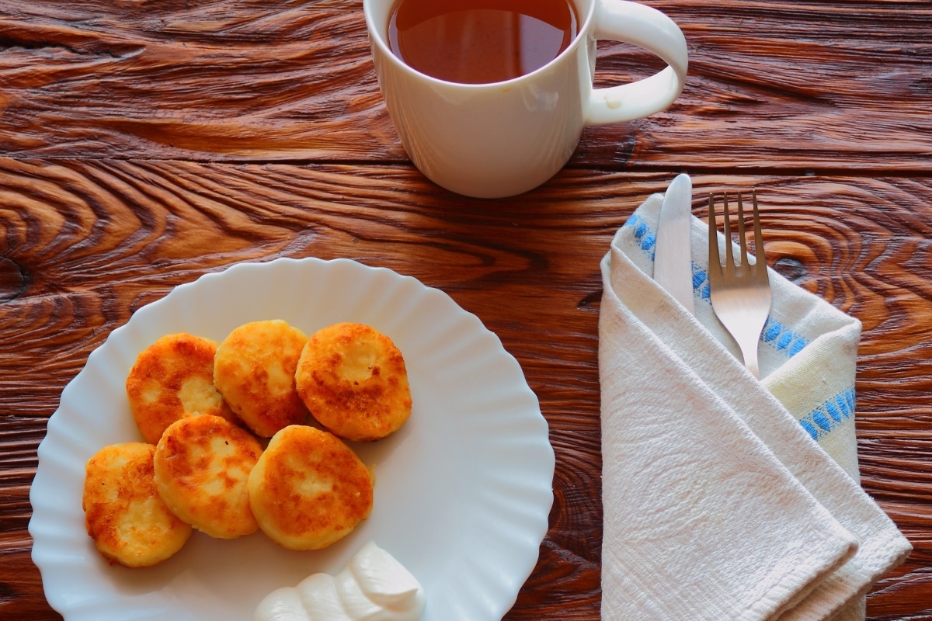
### what is distance of the fork tine seen at <758, 242> to the camera
55.7 centimeters

### Depth estimate for the golden-brown fried patty seen at <129, 508>, please.
51.0 centimeters

### Judging from the image, how far is the table knife seen at <676, 242> from the metal fork seen at <738, 283>?
3.3 centimeters

### How far are the fork tine seen at <758, 242> and the golden-brown fried patty seen at <129, 508> from each other?
29.4 centimeters

### What's the distance from my viewpoint to the table knife seen at <676, 242>?
56.0 centimeters

### I need to know if the metal fork seen at <738, 283> is closer than 24 centimeters to the camera. Return a boolean.
false

### what depth is point <895, 486> at
54.6 centimeters

### Work out how far point <499, 319> is from the camera's viewpoint.
56.9 centimeters

